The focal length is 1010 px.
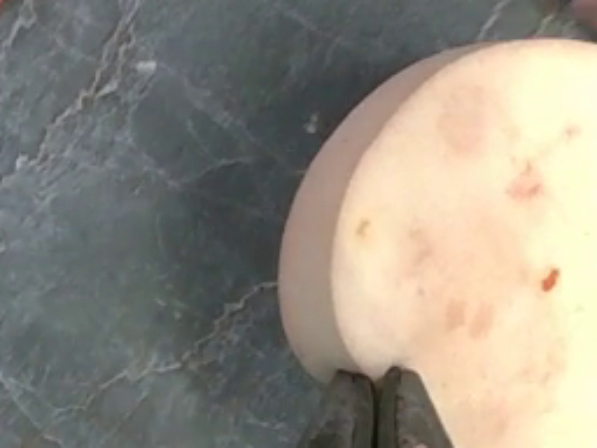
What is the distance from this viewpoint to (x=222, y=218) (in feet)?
0.667

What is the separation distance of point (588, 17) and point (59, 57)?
102 millimetres

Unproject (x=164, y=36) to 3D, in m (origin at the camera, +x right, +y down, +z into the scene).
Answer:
(-0.025, -0.036, 0.199)

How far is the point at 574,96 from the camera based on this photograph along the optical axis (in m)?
0.150

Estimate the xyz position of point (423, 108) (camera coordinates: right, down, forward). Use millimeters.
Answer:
(18, -16, 142)

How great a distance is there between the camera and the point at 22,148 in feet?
0.661

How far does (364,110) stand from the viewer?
14.8 centimetres

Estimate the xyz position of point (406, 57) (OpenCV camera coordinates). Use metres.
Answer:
(0.022, -0.033, 0.200)

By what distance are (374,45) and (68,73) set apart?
0.059 m

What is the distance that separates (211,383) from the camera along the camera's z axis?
207 millimetres

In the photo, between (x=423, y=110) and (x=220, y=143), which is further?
(x=220, y=143)

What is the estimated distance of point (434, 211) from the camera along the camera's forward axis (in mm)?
144

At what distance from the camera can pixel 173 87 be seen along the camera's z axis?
0.657 ft

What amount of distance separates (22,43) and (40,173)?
0.082 ft

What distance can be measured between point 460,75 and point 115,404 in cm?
10.5

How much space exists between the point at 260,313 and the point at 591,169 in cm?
7.9

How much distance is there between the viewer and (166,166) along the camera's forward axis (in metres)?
0.202

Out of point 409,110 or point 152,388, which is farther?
point 152,388

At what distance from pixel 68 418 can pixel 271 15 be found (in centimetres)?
9.0

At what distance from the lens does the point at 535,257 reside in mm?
151
